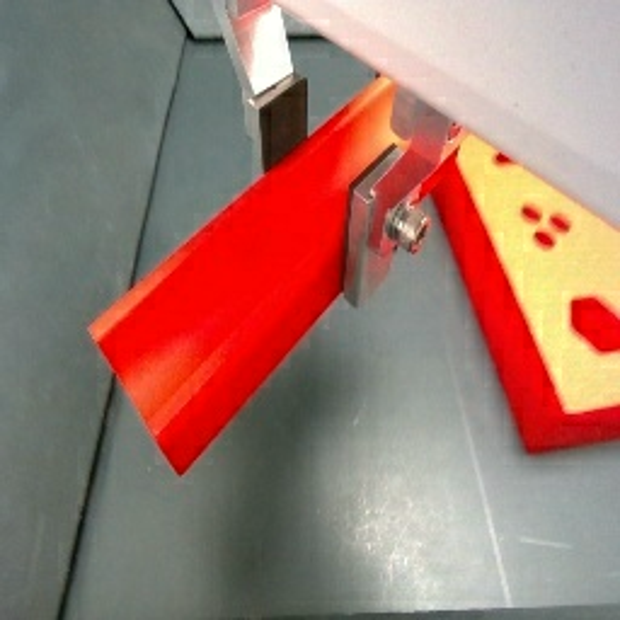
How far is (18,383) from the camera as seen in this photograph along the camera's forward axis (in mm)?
223

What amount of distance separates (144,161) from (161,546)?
0.865 feet

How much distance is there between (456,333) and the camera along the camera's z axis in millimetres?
294

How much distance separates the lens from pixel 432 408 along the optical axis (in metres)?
0.266

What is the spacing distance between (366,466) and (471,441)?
73mm

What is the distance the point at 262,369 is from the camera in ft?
0.428

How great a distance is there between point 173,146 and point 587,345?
38.6 centimetres

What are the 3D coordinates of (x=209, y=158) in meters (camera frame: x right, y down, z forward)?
(-0.097, -0.118, 0.392)

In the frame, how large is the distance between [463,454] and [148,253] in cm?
27.9

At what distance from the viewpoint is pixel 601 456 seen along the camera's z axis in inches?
9.82

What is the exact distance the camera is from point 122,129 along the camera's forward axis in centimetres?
35.7

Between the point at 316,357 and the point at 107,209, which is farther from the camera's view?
the point at 107,209

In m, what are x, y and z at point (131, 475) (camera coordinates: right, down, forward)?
(-0.111, 0.081, 0.244)

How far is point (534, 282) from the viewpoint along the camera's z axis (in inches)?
9.93

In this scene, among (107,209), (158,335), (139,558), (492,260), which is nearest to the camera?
(158,335)

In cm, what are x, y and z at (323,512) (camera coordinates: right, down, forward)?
(1.3, 9.5, 23.4)

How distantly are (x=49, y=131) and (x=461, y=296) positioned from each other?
347 millimetres

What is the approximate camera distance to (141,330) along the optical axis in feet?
0.365

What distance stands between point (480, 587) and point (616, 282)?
17.6cm

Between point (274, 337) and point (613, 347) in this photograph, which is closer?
point (274, 337)

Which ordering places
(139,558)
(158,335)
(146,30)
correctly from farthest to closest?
(146,30) > (139,558) > (158,335)

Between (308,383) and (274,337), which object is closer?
(274,337)

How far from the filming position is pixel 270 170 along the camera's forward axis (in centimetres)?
14.2
